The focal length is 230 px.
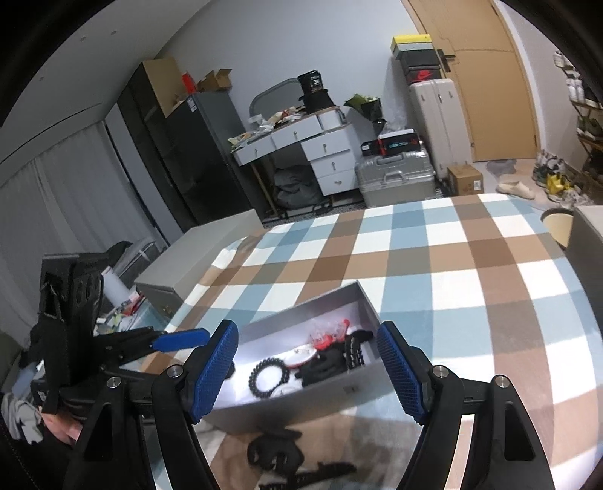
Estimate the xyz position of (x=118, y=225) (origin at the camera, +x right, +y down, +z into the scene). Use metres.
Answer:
(-2.716, -0.524, 2.476)

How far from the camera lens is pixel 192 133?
170.3 cm

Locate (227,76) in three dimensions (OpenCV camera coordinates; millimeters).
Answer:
(-816, -1871, 1682)

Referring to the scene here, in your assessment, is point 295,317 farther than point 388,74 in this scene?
No

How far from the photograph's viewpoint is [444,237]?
12.60 inches

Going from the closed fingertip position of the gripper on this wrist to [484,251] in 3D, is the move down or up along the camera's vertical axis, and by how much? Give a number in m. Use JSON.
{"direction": "up", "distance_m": 0.051}

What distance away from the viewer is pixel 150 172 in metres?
2.252

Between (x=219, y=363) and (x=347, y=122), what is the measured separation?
1876 mm

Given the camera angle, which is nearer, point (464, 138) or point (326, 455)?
point (326, 455)

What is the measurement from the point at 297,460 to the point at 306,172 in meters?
2.026

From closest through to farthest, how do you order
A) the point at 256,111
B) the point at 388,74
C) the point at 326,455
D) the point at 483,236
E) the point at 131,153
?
the point at 326,455
the point at 483,236
the point at 388,74
the point at 256,111
the point at 131,153

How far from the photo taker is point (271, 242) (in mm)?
552

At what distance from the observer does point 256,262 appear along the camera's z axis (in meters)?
0.498

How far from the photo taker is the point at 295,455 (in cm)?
14.5

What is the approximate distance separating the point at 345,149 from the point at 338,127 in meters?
0.168

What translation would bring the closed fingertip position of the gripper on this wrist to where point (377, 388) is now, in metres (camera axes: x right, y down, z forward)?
(0.057, 0.069, 0.039)

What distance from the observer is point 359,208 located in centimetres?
160.3

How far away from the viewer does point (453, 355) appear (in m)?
0.179

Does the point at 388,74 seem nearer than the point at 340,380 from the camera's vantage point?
No

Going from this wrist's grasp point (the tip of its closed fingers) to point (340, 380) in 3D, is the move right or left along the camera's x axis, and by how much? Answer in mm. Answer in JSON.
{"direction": "right", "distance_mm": 22}

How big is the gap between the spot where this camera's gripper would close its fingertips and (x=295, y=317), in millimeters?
115

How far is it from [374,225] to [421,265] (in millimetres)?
161

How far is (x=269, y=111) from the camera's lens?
1.797 m

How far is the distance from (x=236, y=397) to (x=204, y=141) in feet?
6.946

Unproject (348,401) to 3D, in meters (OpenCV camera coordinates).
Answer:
(0.035, 0.121, 0.173)

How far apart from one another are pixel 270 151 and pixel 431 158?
3.926 feet

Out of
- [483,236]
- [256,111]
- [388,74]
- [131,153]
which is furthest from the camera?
[131,153]
